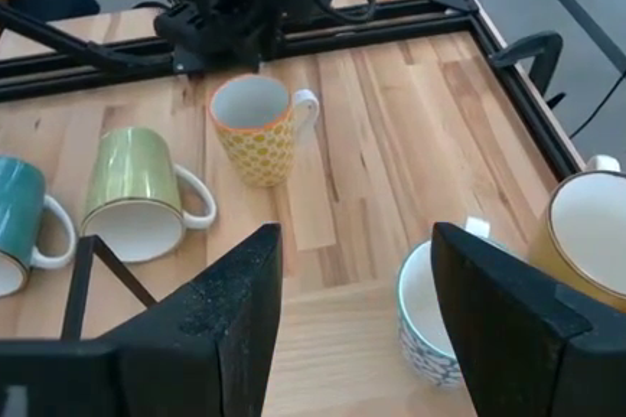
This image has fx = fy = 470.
Operator: If a cloth were dragged sideways across the view toward the left, which would be the final one it met, the tan-yellow mug @ [618, 244] or the blue-patterned white mug @ [429, 354]? Answer in JSON.
Robot: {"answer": "the blue-patterned white mug"}
Operator: Panning which way, left or right, would carry the tan-yellow mug @ [618, 244] out of view before it ever reaches the centre? Answer in JSON.
Robot: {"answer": "left"}
Operator: Could the gripper sweep through the whole right half of the photo and hit the blue-patterned white mug @ [429, 354]? Answer in JSON.
Robot: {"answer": "yes"}
